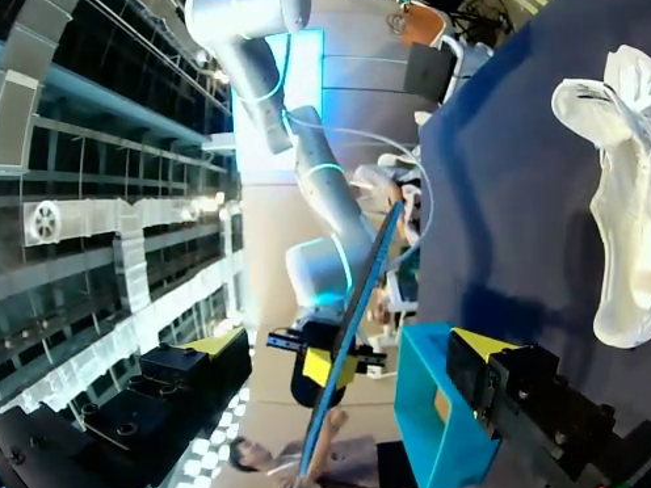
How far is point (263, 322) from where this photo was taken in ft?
9.001

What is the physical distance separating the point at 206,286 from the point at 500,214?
5.859 metres

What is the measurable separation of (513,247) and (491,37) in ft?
6.070

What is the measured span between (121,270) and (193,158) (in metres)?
2.948

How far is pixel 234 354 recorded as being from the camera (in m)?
0.093

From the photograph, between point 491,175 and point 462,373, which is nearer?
point 462,373

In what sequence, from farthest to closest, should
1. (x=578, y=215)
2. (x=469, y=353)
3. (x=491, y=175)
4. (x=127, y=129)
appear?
(x=127, y=129), (x=491, y=175), (x=578, y=215), (x=469, y=353)

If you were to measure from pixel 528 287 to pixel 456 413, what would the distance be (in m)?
0.241

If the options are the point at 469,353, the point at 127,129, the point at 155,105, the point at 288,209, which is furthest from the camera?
the point at 155,105

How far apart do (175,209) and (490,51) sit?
522.2 cm

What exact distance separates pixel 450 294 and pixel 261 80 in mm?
692

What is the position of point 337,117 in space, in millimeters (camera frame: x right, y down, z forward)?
(86, -1005, 2047)

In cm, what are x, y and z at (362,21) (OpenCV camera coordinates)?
(27.4, -187.6, 177.9)

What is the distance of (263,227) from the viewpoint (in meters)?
2.480

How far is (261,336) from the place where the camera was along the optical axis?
267.2 centimetres

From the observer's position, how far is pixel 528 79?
12.35 inches

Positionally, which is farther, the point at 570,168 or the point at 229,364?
the point at 570,168

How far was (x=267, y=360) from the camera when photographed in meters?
2.483

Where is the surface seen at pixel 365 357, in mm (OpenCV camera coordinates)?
(43, 128, 291)

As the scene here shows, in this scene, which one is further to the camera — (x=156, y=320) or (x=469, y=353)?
(x=156, y=320)

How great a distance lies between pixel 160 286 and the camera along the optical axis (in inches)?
182.06

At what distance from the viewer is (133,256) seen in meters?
3.642

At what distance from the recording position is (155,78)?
12.351 ft
